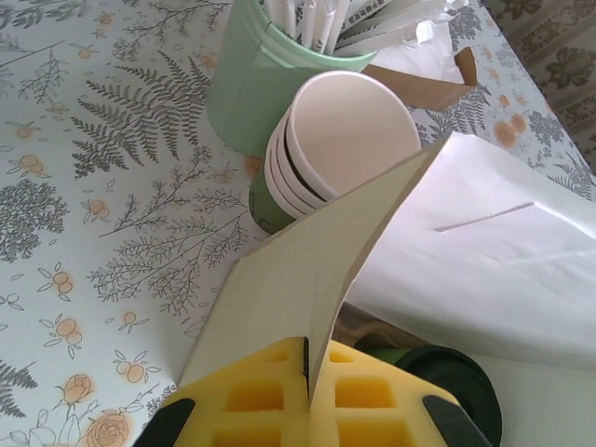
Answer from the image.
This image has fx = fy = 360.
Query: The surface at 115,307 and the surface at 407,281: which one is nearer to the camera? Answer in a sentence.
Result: I'd say the surface at 407,281.
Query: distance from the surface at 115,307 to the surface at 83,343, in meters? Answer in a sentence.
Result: The distance is about 0.033 m.
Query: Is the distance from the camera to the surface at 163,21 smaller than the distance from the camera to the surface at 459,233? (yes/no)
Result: No
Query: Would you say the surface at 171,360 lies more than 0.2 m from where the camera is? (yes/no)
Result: Yes
